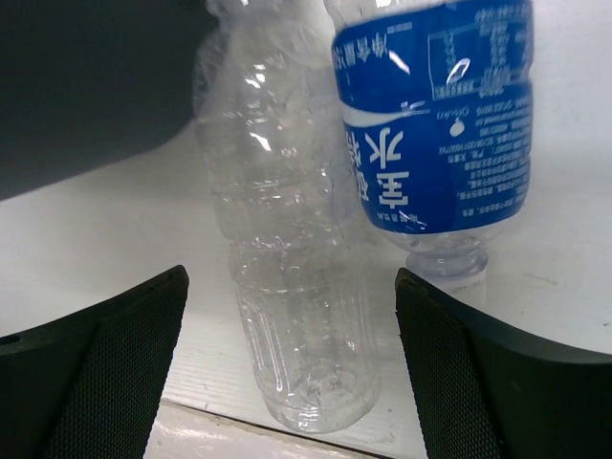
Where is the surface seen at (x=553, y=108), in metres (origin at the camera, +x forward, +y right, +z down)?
(0.152, 0.101, -0.052)

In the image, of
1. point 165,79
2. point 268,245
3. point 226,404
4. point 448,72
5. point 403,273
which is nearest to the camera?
point 448,72

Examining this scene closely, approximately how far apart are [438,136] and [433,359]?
64 mm

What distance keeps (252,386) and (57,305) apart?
17.0cm

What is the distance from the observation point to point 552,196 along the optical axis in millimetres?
163

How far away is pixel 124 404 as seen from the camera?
9.9cm

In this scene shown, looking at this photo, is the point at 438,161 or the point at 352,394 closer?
the point at 438,161

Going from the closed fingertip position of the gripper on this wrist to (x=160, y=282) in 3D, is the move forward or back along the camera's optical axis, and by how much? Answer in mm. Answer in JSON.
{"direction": "back", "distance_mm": 25}

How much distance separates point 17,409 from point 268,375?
0.182 meters

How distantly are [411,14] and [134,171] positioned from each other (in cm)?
18.2

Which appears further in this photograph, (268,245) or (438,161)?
(268,245)

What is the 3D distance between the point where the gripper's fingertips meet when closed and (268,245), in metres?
0.061

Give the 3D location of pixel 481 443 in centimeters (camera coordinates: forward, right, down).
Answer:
(7.8, 3.7, 4.4)

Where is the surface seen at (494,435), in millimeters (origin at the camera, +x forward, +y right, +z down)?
(72, 37, 39)

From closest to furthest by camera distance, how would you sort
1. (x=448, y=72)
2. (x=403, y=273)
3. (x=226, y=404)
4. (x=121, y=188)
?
(x=448, y=72) → (x=403, y=273) → (x=121, y=188) → (x=226, y=404)

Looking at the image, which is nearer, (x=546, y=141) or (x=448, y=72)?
(x=448, y=72)

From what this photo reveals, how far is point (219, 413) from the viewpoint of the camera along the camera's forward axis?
282 millimetres

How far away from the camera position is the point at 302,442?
263 mm

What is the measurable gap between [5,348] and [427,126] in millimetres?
115

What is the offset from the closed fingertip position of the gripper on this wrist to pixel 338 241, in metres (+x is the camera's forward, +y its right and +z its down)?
(0.048, 0.023, -0.013)

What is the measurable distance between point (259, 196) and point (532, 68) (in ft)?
0.440

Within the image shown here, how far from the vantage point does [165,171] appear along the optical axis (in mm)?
218

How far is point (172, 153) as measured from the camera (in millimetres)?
212

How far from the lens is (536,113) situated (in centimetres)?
15.3

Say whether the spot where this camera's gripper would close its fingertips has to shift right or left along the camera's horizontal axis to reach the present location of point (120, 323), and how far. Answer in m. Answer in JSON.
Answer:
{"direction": "left", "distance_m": 0.042}

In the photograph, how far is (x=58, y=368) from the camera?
2.86 inches

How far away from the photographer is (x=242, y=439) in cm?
27.8
